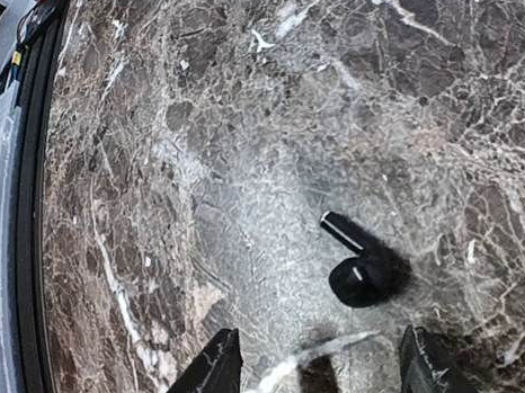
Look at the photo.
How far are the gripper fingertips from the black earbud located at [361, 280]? Around 21mm
